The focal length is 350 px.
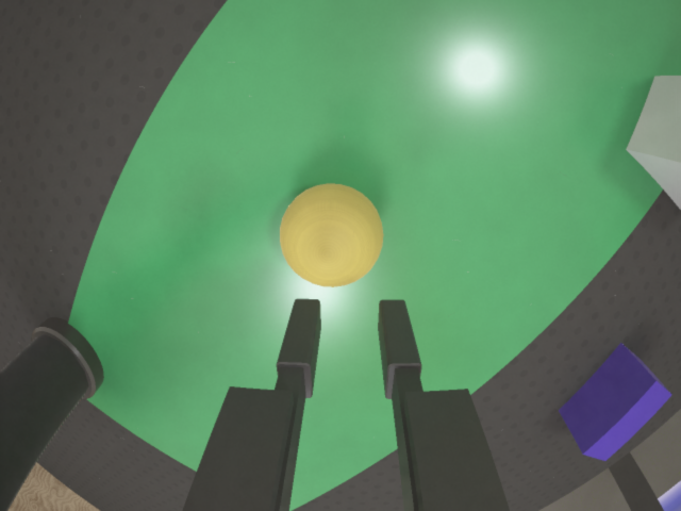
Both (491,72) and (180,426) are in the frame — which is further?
(180,426)

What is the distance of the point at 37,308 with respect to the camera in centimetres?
26.3

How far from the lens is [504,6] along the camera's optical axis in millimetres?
163

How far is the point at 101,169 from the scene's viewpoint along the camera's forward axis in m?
0.212

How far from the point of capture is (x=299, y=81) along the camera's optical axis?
18.9 cm

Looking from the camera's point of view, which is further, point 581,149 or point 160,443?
point 160,443

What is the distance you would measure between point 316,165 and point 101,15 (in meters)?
0.198

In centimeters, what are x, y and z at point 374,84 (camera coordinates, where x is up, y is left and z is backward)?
(9.9, -1.9, -18.8)

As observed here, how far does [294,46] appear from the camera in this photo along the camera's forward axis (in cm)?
18.0

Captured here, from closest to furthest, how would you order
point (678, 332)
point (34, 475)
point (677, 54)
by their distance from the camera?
1. point (677, 54)
2. point (678, 332)
3. point (34, 475)

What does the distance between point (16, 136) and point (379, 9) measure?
30.5 cm

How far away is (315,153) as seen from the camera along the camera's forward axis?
0.205 m

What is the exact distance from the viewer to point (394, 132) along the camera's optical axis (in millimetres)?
198

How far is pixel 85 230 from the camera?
0.753ft

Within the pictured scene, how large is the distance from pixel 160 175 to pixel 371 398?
23.5 centimetres

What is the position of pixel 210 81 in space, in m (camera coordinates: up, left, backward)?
(0.107, 0.080, -0.189)

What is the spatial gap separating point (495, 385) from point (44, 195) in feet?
1.371
